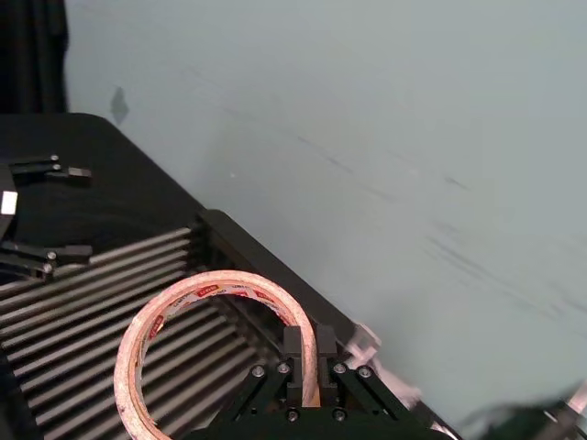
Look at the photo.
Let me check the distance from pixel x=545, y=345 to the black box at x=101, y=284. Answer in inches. 16.0
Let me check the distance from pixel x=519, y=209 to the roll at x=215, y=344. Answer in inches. 12.1
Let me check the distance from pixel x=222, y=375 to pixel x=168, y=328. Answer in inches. 3.0
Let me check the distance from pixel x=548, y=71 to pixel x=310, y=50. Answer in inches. 9.2
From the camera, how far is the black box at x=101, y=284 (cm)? 34.7
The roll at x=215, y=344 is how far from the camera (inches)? 14.3
